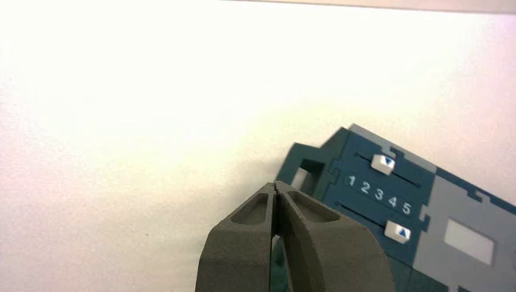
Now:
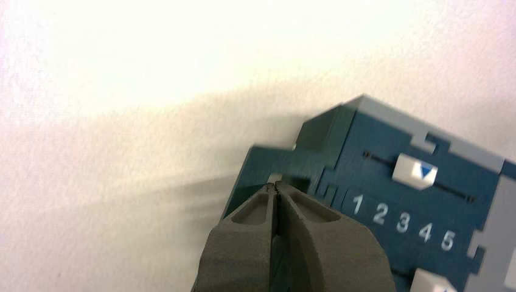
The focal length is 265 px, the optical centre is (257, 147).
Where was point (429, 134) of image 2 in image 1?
[391, 147]
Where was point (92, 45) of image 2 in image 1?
[189, 93]
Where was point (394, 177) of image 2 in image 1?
[372, 166]
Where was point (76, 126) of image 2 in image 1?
[173, 138]
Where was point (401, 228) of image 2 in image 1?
[378, 197]
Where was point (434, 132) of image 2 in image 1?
[394, 147]
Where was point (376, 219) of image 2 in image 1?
[363, 190]
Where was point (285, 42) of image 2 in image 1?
[306, 102]
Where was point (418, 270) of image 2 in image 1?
[388, 221]
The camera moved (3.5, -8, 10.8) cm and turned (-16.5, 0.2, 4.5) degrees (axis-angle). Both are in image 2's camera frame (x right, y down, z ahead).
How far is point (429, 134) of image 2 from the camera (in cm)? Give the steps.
Match in image 1: (391, 147)
Lens distortion: small
Corrected for the turn = (391, 147) rotated by (16.5, -0.2, -4.5) degrees = (393, 57)
Parallax in y = 57 - 134 = -77 px
Pixels from centre = 57 - 147 = -90 px
Depth = (focal length * move down - pixels from centre * move ahead) / parallax = (265 * (-8) - (-90) * 10.8) / (-77) = (-2120 - (-972)) / (-77) = -1148 / (-77) = 14.9 cm
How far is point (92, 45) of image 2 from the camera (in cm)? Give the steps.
Match in image 1: (189, 93)
Lens distortion: small
Corrected for the turn = (189, 93) rotated by (16.5, -0.2, -4.5) degrees = (173, 12)
Parallax in x = 173 - 92 = 81 px
Pixels from centre = 173 - 257 = -84 px
Depth = (focal length * move right - pixels from centre * move ahead) / parallax = (265 * 3.5 - (-84) * 10.8) / 81 = (927.5 - (-907.2)) / 81 = 1834.7 / 81 = 22.7 cm
